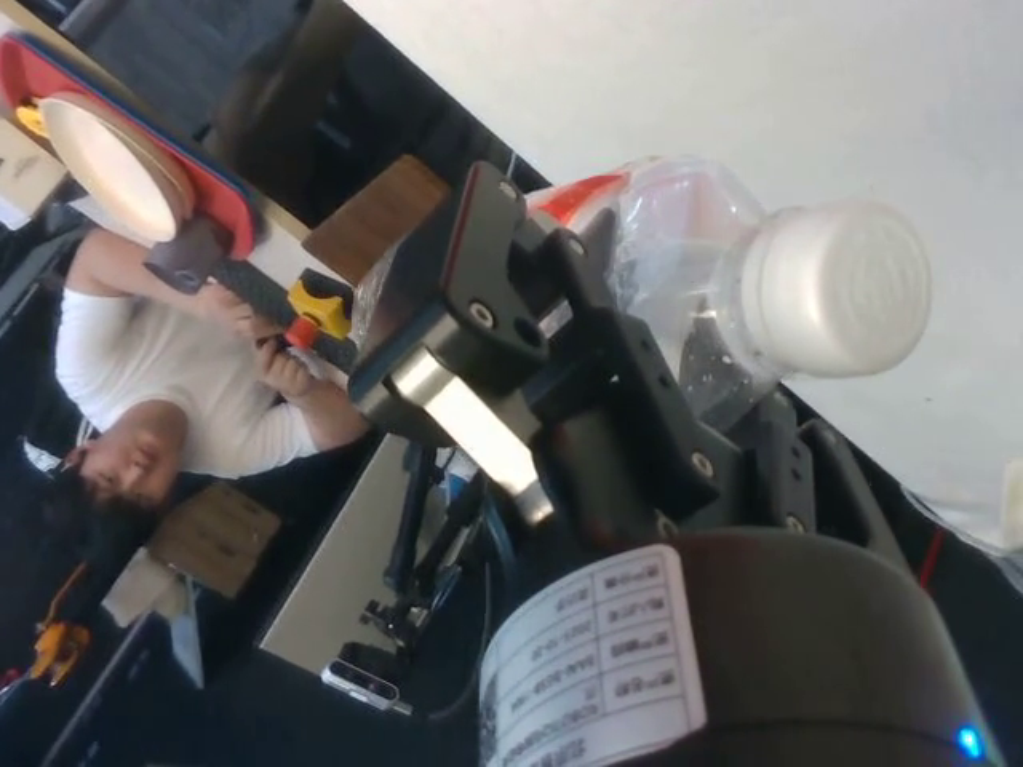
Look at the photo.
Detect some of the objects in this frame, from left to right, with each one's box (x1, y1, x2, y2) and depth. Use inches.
1. red tray: [0, 34, 257, 260]; 48.9 in
2. brown cardboard box: [0, 118, 67, 230]; 54.5 in
3. beige round plate: [38, 93, 195, 241]; 50.3 in
4. brown cardboard box: [149, 483, 281, 598]; 141.7 in
5. brown cardboard box: [302, 155, 449, 286]; 39.7 in

